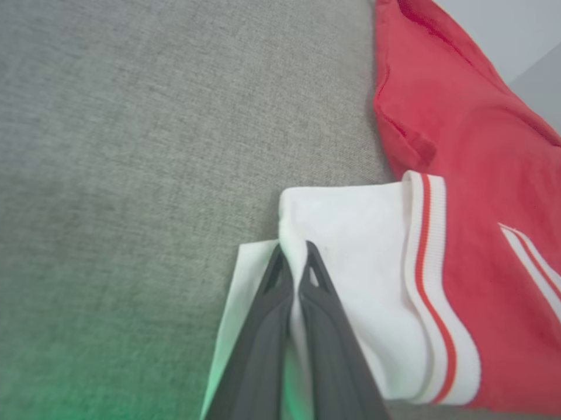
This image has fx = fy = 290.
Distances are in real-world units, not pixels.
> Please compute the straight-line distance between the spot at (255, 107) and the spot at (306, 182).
1.5 in
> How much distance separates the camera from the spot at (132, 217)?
3.5 in
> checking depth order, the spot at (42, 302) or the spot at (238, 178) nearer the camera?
The spot at (42, 302)
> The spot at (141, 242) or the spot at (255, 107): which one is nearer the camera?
The spot at (141, 242)
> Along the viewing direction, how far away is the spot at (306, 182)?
4.5 in
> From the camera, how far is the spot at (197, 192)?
3.9 in
